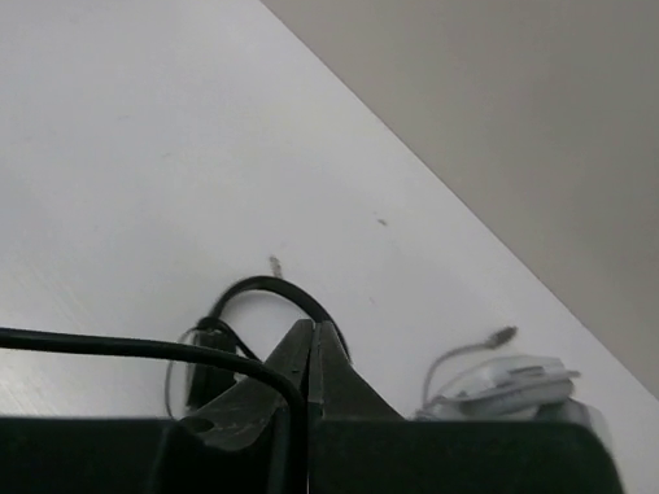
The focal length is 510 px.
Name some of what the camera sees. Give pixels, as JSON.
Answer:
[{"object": "cable", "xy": [62, 340]}]

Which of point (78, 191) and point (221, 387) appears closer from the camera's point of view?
point (221, 387)

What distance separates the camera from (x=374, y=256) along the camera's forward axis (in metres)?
0.602

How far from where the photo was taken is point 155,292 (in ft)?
1.542

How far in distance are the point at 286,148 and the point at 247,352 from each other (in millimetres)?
291

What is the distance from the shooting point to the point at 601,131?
0.559m

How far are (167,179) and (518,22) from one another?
417 mm

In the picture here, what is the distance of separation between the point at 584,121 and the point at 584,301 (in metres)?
0.244

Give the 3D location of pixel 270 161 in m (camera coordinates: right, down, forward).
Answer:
(-0.071, -0.102, 0.615)

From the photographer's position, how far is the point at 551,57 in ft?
1.827

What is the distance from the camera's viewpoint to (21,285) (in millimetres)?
426

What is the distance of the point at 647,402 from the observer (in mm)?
659

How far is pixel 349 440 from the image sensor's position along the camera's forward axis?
1.29 inches

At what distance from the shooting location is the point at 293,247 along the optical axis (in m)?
0.562

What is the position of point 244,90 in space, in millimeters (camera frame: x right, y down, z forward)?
(-109, -202, 663)

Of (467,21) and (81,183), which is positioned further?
(467,21)

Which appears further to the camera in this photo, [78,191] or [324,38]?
[324,38]

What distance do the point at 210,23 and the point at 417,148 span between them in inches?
13.07
